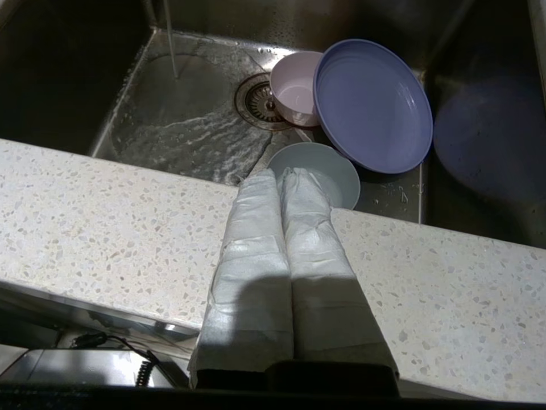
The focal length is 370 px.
The camera's distance to the pale blue-white bowl located at (331, 170) comes out to 0.504 meters.
The estimated depth of the white speckled stone counter located at (46, 227) from the camera is 0.234 meters.
As the crow flies, the small pale pink bowl located at (294, 85) to the pale blue-white bowl located at (331, 170) is 0.178 meters.
Of the round strainer drain located at (255, 103) and the spot at pixel (293, 150), the camera is closer to the spot at pixel (293, 150).
The z-distance from the camera to the round lilac plate located at (371, 105) is 0.529 meters.
Comparing how far the spot at pixel (518, 290) and the small pale pink bowl located at (294, 85) are from the camera, the farther is the small pale pink bowl located at (294, 85).
The spot at pixel (526, 365) lies at roughly 0.214 meters from the camera.
